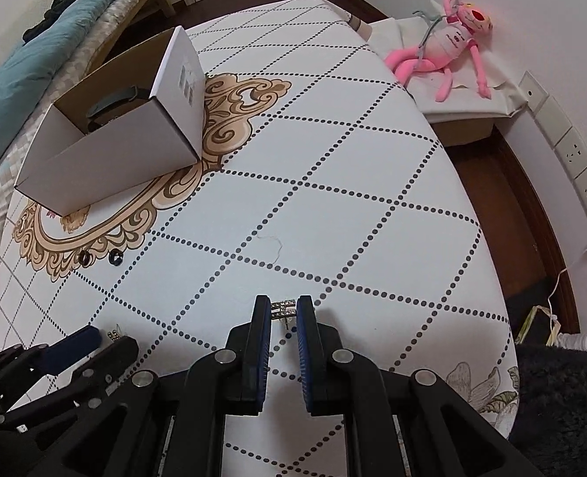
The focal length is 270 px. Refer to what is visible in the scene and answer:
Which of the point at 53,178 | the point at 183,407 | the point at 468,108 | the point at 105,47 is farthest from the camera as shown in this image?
the point at 105,47

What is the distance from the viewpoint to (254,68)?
0.741ft

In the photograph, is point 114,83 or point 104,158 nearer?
point 104,158

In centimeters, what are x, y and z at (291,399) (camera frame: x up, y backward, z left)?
(-8.8, -12.9, 0.0)

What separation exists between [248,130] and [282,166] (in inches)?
1.88

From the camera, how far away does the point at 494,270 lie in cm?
13.4

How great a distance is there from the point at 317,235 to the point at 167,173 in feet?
0.424

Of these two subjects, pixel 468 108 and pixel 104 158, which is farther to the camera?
pixel 468 108

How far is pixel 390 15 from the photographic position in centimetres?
78.7

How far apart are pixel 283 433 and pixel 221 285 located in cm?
9.6

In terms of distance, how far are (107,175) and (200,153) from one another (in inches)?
3.17

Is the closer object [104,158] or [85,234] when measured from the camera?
[104,158]

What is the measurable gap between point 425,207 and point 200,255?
5.73 inches

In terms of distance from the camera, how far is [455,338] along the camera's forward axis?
0.411 feet

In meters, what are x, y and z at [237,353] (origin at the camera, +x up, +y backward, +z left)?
(-0.035, -0.075, 0.017)

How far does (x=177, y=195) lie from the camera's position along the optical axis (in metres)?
0.185

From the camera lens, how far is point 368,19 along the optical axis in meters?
0.951

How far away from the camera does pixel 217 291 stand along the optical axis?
0.156 meters

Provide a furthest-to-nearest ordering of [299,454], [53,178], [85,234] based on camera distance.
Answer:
[85,234]
[53,178]
[299,454]

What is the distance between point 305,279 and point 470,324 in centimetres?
10.3

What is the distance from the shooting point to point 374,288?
143 millimetres

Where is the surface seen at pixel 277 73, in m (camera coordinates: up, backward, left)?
(0.153, -0.217, 0.014)

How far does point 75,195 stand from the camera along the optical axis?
0.597 feet
